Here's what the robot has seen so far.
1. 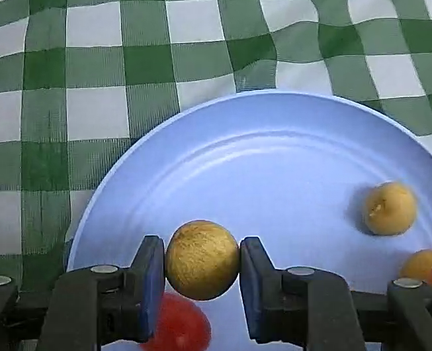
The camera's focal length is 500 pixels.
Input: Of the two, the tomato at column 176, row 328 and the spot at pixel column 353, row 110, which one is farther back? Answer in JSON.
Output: {"value": "spot at pixel column 353, row 110"}
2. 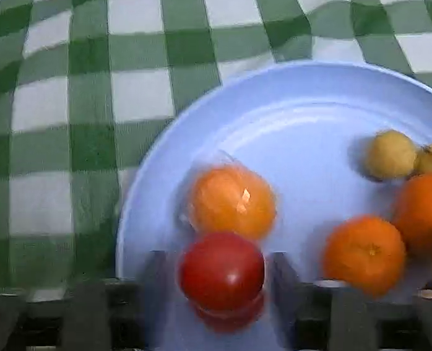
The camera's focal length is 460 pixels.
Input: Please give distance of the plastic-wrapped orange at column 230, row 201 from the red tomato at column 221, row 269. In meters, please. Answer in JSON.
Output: {"value_m": 0.050}
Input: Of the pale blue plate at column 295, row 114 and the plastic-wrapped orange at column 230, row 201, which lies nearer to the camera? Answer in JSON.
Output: {"value": "plastic-wrapped orange"}
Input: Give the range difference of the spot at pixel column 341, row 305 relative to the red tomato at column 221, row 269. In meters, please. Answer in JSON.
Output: {"value_m": -0.047}
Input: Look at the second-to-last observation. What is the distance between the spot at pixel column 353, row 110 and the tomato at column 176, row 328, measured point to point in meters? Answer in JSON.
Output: {"value_m": 0.134}
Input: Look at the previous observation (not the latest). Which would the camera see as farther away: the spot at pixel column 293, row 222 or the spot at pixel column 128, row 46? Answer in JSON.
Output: {"value": "spot at pixel column 128, row 46"}
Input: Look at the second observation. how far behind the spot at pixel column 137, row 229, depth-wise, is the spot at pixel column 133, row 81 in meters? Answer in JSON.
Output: {"value_m": 0.049}
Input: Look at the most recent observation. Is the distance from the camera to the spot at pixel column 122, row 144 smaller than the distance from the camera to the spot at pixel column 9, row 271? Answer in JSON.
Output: {"value": false}
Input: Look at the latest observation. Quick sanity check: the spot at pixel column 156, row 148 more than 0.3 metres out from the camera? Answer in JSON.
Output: {"value": false}
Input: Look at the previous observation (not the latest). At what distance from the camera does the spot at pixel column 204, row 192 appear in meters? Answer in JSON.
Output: {"value_m": 0.234}
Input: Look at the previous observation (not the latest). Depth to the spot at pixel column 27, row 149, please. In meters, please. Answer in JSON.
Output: {"value_m": 0.235}
